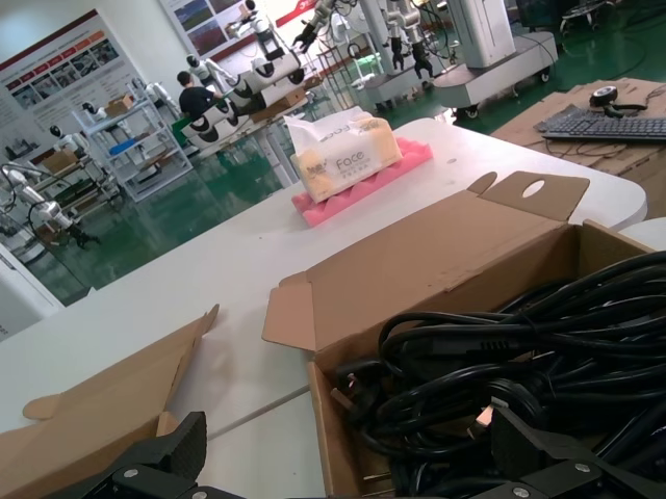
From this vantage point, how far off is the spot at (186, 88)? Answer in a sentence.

The depth is 5.50m.

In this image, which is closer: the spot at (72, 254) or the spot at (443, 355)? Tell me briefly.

The spot at (443, 355), by the look of it.

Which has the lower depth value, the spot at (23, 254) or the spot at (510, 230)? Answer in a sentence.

I'd say the spot at (510, 230).

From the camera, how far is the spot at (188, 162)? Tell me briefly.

5.66m.

